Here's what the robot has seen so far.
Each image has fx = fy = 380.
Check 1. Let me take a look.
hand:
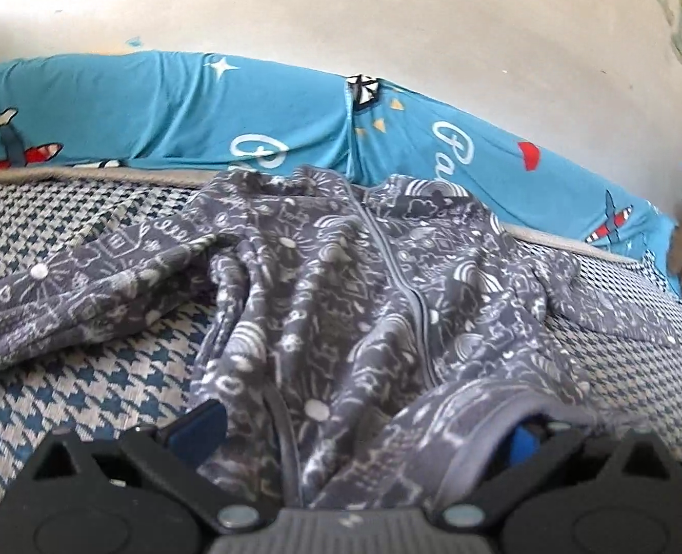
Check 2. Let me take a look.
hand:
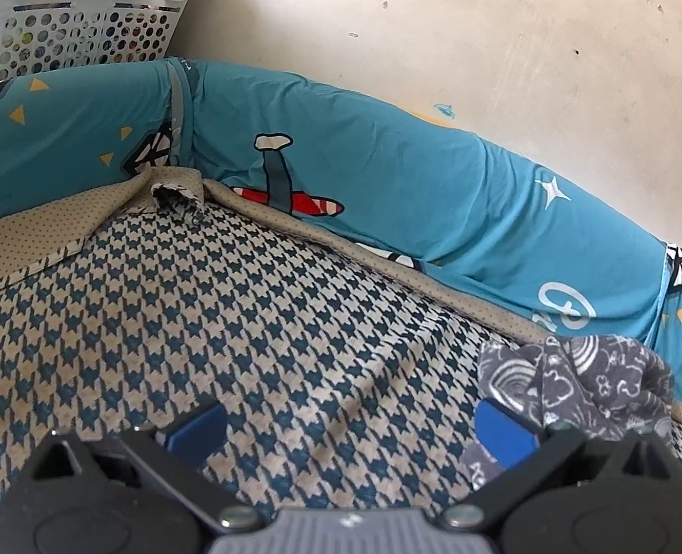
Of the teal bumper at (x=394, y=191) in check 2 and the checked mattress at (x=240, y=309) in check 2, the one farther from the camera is the teal bumper.
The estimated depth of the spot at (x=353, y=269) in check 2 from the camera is 15.7 inches.
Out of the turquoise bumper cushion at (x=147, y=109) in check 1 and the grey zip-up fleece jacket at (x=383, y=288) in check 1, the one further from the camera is the turquoise bumper cushion.
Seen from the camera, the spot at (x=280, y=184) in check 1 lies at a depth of 16.1 inches.
